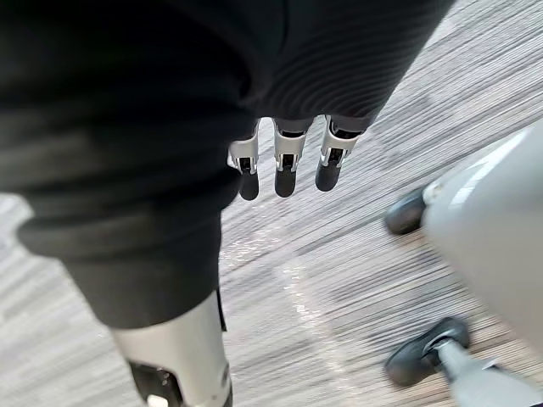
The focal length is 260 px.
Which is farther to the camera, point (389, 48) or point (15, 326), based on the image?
point (15, 326)

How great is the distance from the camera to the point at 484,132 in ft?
1.52

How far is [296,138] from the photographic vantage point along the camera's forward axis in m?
0.15

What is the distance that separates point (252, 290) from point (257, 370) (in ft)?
0.64

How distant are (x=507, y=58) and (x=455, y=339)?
0.53 metres

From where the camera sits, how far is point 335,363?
552mm

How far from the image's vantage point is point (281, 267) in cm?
58.1

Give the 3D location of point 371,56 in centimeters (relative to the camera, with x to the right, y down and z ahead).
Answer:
(2.8, -4.2, 6.8)

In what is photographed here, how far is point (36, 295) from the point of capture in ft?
2.84

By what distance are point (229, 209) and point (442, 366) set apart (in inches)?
20.77

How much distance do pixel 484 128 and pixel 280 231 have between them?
43.1 centimetres

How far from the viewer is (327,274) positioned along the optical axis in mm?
549

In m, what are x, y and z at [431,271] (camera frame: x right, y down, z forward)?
(0.318, 0.109, 0.488)

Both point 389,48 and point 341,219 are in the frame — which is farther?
point 341,219

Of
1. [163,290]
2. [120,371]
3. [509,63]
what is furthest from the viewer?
[120,371]

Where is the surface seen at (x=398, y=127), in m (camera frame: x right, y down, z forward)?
(0.265, -0.172, 0.507)

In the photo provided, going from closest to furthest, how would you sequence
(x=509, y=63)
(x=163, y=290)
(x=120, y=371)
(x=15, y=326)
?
(x=163, y=290) < (x=509, y=63) < (x=120, y=371) < (x=15, y=326)

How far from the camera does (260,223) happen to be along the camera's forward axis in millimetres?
592

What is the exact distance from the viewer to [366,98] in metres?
0.09

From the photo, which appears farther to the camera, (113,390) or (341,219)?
(113,390)

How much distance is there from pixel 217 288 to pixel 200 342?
0.01m

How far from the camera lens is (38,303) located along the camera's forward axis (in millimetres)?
862

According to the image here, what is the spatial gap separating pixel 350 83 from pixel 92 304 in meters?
0.09
